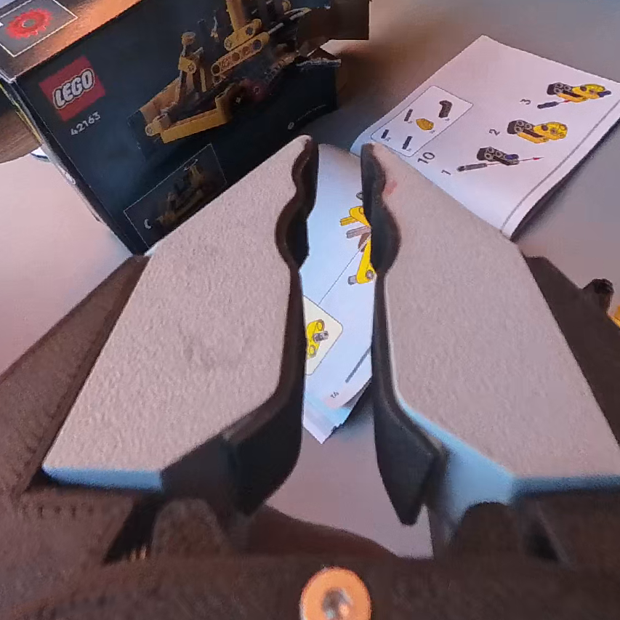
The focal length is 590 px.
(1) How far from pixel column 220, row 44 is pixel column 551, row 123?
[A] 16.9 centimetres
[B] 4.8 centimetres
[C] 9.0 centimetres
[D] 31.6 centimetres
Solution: A
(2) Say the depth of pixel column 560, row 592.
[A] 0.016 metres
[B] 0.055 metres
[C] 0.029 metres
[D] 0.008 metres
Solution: B
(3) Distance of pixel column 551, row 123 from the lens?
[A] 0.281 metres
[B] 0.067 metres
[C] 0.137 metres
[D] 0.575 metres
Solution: A
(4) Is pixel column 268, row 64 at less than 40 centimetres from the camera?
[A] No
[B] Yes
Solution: B
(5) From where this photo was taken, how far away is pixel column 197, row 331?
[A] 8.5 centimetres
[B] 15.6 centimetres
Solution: A
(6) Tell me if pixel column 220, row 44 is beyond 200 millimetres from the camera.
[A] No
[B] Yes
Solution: B
